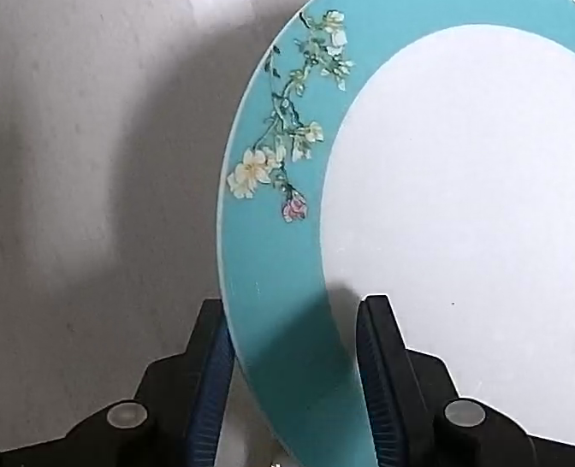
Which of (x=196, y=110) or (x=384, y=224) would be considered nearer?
(x=384, y=224)

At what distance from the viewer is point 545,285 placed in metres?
0.142

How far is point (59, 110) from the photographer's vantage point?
0.189 meters

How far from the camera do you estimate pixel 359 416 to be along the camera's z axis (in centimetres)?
12.0

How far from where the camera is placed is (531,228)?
0.475 ft

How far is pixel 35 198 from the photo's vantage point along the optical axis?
0.179 meters

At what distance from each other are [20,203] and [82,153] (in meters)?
0.030

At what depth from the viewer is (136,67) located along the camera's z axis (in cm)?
20.1

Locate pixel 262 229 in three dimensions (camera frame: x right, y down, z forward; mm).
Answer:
(-6, -1, 124)

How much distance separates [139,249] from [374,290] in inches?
3.55

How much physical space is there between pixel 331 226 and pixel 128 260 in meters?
0.083

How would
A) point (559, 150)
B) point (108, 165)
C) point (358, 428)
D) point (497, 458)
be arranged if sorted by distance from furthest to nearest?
1. point (108, 165)
2. point (559, 150)
3. point (358, 428)
4. point (497, 458)

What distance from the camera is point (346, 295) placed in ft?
0.423

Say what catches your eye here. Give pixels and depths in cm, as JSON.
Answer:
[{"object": "large teal-rimmed plate", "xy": [483, 214], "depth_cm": 14.2}]

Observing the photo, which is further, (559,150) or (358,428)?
(559,150)

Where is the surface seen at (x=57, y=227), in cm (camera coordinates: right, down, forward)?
(-8.2, -0.1, 17.8)

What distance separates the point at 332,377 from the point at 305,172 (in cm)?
5.1

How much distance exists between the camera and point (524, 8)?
0.509 feet
